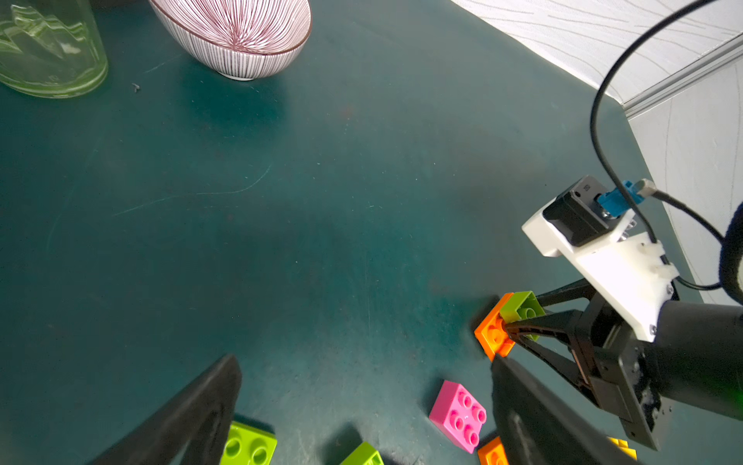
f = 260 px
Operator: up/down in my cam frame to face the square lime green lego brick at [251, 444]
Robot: down
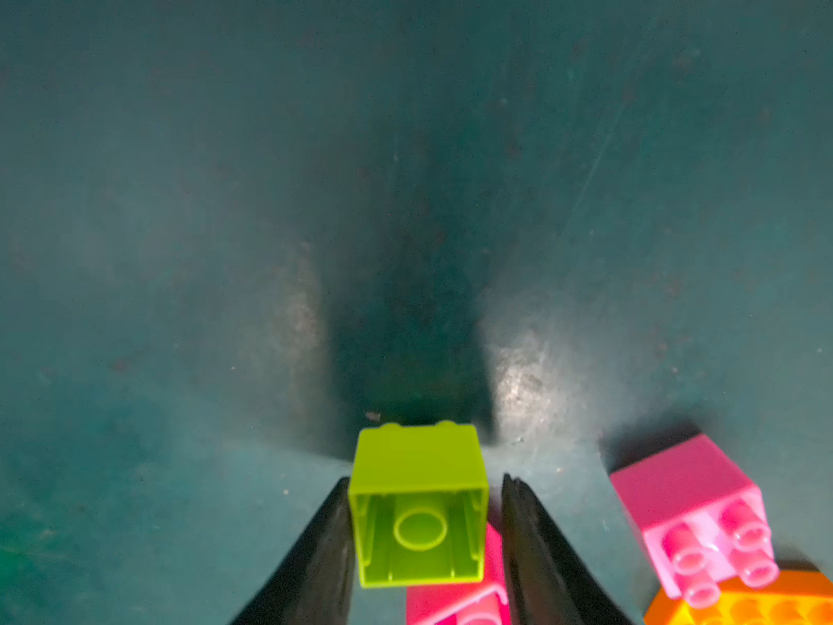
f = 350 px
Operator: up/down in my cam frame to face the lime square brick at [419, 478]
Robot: up
